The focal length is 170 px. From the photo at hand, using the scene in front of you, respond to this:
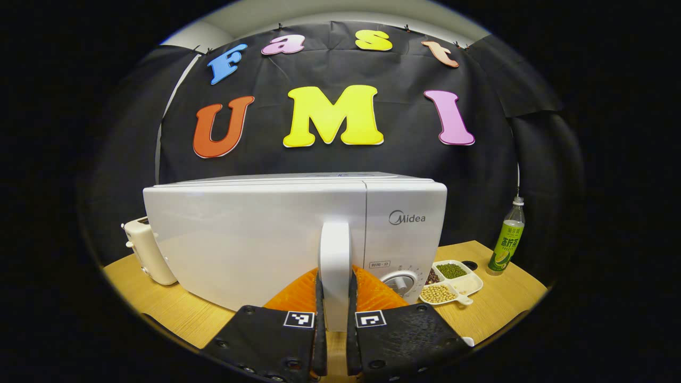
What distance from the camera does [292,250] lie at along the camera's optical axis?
0.418 feet

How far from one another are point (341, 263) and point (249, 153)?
0.566m

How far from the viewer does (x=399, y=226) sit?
0.127m

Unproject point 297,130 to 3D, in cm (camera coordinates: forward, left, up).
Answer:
(52.1, 13.6, 24.3)

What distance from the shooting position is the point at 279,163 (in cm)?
53.0

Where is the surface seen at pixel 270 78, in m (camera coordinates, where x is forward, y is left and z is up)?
(0.501, 0.281, 0.543)

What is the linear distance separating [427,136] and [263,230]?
1.898 ft

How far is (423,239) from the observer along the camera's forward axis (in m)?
0.130

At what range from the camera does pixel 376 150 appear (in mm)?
515

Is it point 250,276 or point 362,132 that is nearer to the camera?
point 250,276

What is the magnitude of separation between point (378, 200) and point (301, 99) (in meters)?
0.575

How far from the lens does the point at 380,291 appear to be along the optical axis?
0.090 m

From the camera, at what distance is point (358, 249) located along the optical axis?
0.424 feet

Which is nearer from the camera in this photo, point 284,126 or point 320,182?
point 320,182

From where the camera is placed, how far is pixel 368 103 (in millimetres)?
507

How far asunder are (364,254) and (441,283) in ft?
0.890

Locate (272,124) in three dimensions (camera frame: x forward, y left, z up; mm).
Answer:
(520, 232, 279)

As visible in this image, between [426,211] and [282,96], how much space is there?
2.112 ft

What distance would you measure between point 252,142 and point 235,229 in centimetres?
51.4

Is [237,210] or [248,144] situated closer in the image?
[237,210]

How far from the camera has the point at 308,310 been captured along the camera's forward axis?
0.072m
